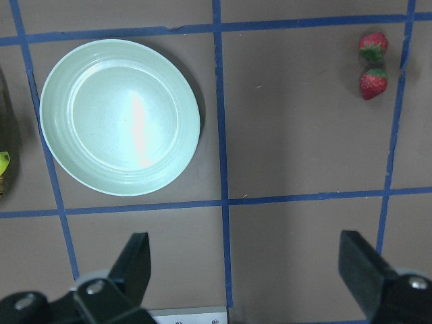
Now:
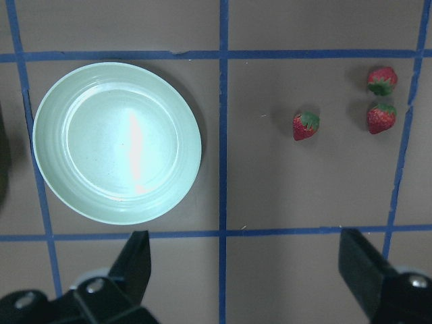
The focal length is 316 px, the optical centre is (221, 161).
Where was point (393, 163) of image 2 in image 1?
[388, 128]
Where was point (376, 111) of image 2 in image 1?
[368, 76]
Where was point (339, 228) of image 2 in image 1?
[337, 193]
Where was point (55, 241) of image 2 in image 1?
[67, 215]
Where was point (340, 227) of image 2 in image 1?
[338, 193]
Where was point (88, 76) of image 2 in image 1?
[88, 54]
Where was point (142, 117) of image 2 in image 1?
[142, 92]
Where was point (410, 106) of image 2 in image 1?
[402, 70]
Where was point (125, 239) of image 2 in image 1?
[132, 212]
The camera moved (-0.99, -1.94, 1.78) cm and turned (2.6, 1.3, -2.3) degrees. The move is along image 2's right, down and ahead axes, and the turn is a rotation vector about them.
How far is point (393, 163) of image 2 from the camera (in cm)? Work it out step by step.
Match in image 1: (388, 128)
Lens distortion: small
Corrected for the turn = (388, 128) rotated by (-2.6, -1.3, 2.3) degrees = (379, 149)
Shift in x = 379 - 393 = -14 px
Pixels from centre = 379 - 221 = 158 px
Depth = (focal length × move right - pixels from centre × move ahead) / shift = (316 × (-0.99) - 158 × 1.78) / (-14) = (-312.84 - 281.24) / (-14) = -594.08 / (-14) = 42.4 cm
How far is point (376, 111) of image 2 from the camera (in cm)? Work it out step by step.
Match in image 1: (368, 76)
Lens distortion: small
Corrected for the turn = (368, 76) rotated by (-2.6, -1.3, 2.3) degrees = (361, 98)
Shift in x = 361 - 376 = -15 px
Pixels from centre = 361 - 221 = 140 px
Depth = (focal length × move right - pixels from centre × move ahead) / shift = (316 × (-0.99) - 140 × 1.78) / (-15) = (-312.84 - 249.2) / (-15) = -562.04 / (-15) = 37.5 cm
